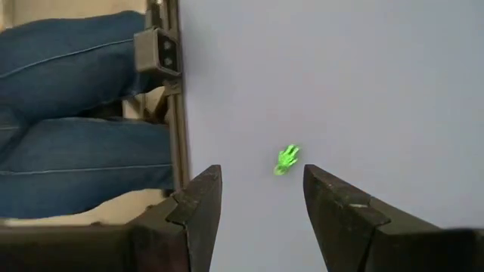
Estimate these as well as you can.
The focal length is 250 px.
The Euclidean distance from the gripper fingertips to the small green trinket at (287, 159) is 15.7 centimeters.
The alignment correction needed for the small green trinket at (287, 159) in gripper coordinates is 3.9 centimeters to the right and 6.0 centimeters down.
